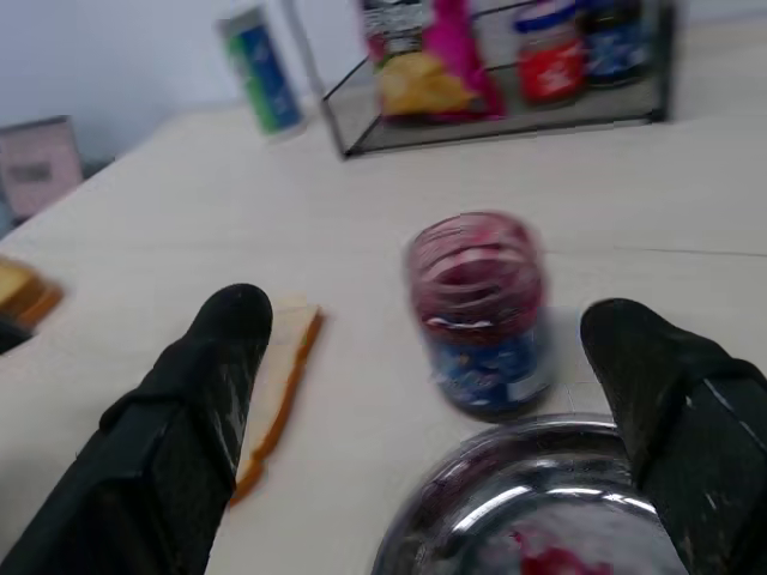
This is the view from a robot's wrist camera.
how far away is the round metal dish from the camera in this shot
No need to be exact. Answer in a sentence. Seen from the camera, the round metal dish lies at a depth of 18 centimetres.
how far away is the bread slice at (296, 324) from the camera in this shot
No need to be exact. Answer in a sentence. Seen from the camera, the bread slice at (296, 324) lies at a depth of 29 centimetres.
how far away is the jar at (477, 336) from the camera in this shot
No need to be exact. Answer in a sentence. Seen from the camera, the jar at (477, 336) lies at a depth of 18 centimetres.
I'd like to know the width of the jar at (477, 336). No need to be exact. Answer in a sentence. The jar at (477, 336) is roughly 5 centimetres across.
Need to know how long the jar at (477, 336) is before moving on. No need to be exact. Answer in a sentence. At its longest, the jar at (477, 336) measures roughly 9 centimetres.
